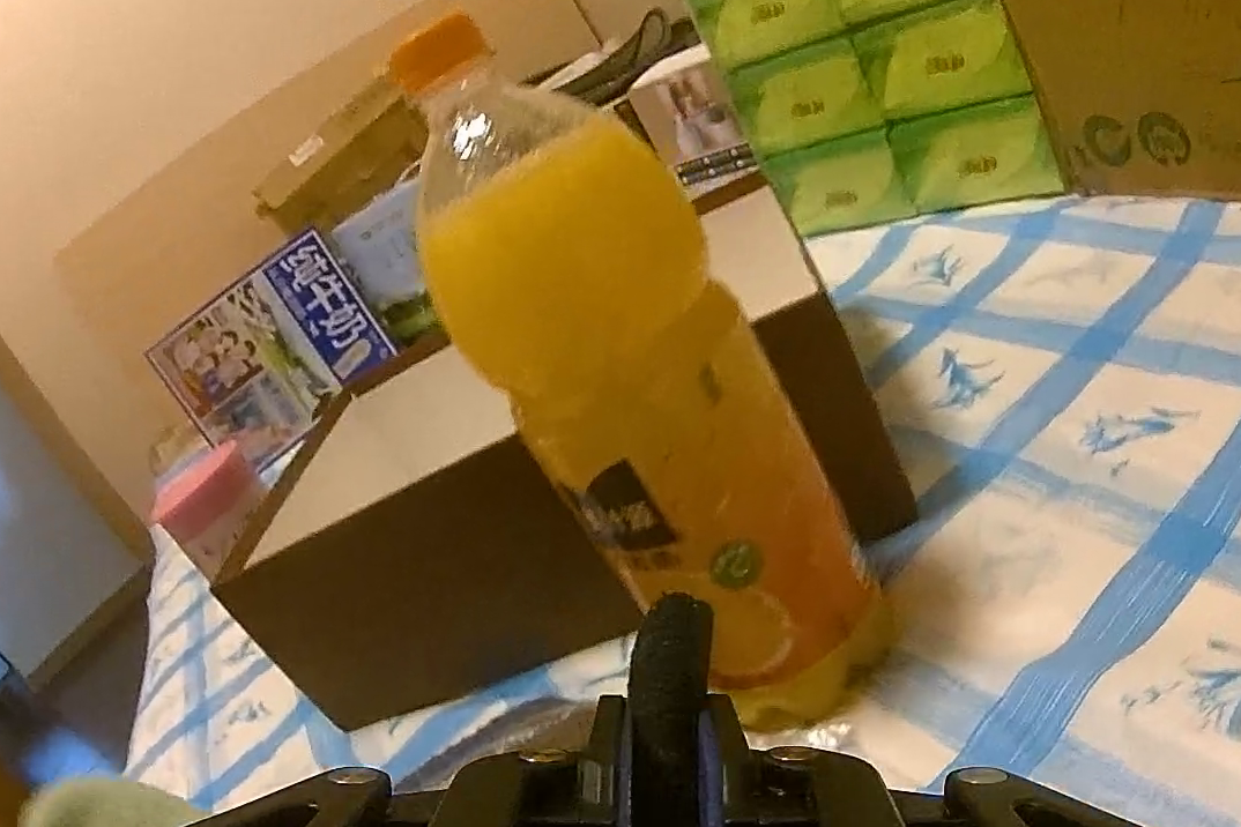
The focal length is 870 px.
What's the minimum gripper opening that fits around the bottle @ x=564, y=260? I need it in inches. 3.2 in
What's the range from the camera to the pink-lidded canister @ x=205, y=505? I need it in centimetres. 55.9 cm
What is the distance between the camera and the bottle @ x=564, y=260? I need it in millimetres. 235 mm
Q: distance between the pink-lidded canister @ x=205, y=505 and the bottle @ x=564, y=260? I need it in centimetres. 44.7 cm
